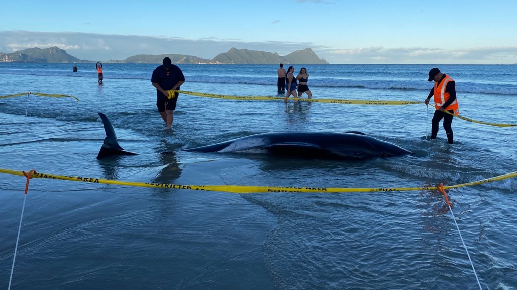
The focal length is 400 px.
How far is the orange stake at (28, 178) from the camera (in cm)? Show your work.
Edges: (24, 171), (25, 194)
Physical size: about 21.9 cm
Size in pixels = sqrt((25 - 24)^2 + (194 - 171)^2) = 23 px
Distance from the camera = focal length * physical size / size in pixels = 400 * 21.9 / 23 = 380.9 cm
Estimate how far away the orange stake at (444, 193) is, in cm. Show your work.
Edges: (440, 183), (449, 206)
Physical size: about 22.8 cm
Size in pixels = sqrt((449 - 440)^2 + (206 - 183)^2) = 25 px
Distance from the camera = focal length * physical size / size in pixels = 400 * 22.8 / 25 = 364.8 cm
